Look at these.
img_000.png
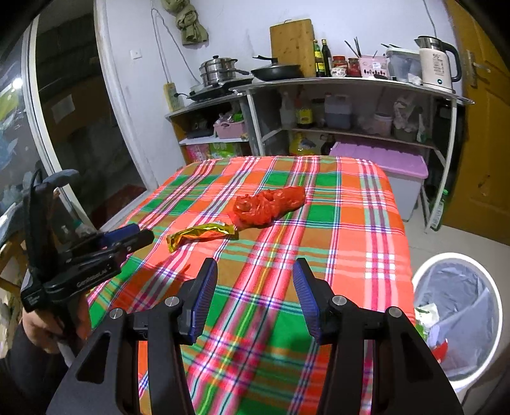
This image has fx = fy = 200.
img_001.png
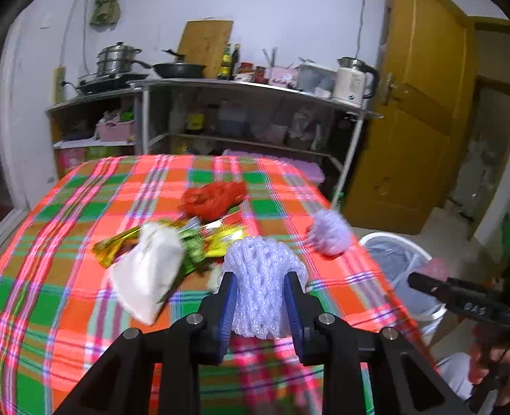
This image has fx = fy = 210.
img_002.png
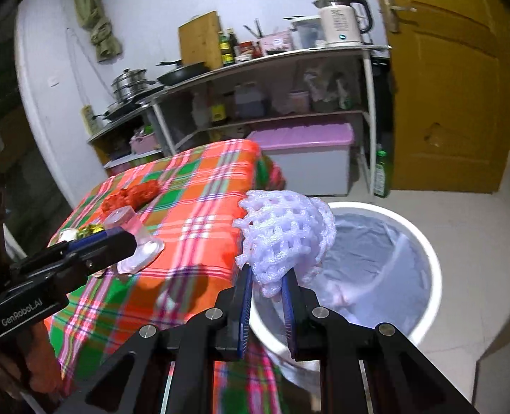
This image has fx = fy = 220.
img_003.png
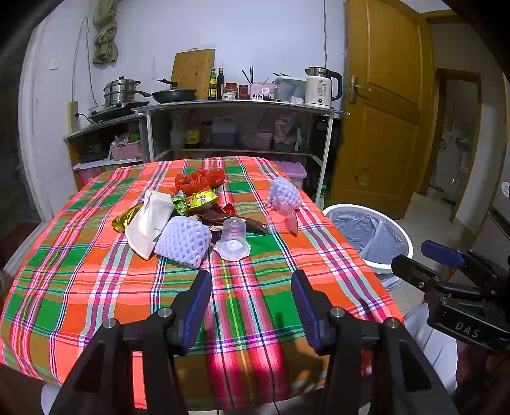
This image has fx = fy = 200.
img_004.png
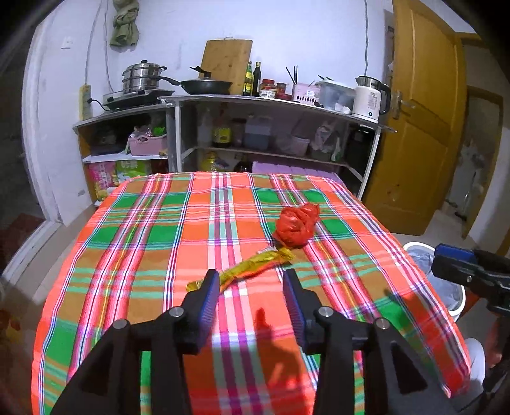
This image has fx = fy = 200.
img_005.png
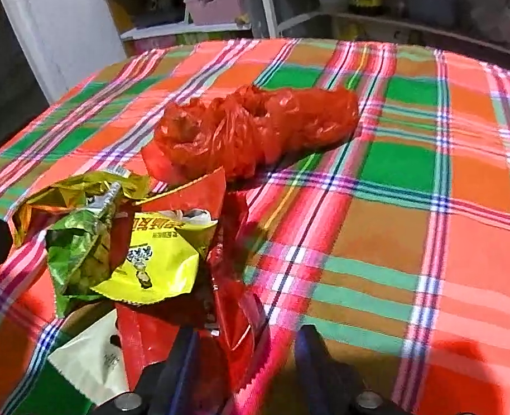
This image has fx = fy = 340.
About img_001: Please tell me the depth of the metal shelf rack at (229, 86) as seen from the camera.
82.9 centimeters
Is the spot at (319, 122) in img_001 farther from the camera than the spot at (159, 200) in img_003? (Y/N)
Y
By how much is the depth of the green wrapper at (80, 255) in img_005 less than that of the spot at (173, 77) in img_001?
74.2 centimeters
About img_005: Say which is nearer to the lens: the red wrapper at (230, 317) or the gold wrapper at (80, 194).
the red wrapper
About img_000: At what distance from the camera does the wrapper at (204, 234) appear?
30.1 centimeters
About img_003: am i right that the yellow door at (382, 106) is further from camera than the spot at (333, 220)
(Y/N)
Y
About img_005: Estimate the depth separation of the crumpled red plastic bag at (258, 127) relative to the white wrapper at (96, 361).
6.7 centimeters
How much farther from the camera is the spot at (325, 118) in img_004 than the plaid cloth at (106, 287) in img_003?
79.6 centimeters
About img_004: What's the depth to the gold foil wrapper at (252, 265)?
21.0 centimeters
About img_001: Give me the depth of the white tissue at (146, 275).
15.8 centimeters
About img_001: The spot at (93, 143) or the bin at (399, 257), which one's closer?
the bin at (399, 257)
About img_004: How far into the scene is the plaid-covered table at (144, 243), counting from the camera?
25.6 centimeters
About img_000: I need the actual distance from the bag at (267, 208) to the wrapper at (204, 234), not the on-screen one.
10.8 centimeters
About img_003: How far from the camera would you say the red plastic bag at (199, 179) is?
35.9 centimeters
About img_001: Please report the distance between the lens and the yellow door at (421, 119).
89.4 centimeters
